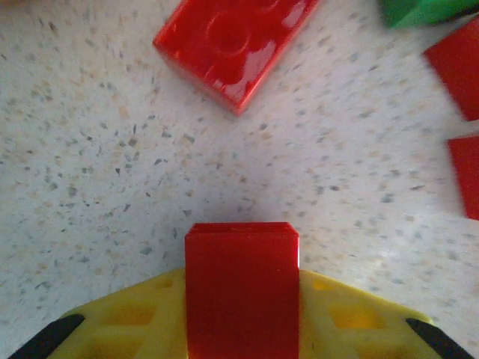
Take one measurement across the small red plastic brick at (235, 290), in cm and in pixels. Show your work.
True size: about 3.1 cm
Opposite edges: (185, 290), (299, 290)
Size in pixels = 299 - 185 = 114 px
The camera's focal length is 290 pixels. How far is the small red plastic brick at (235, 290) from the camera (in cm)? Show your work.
Depth = focal length * true size / size in pixels = 290 * 3.1 / 114 = 7.9 cm
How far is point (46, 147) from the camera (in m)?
0.106
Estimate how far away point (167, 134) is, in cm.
10.7
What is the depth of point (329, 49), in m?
0.107
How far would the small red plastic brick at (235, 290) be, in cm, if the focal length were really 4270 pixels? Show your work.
Depth = focal length * true size / size in pixels = 4270 * 3.1 / 114 = 116.1 cm
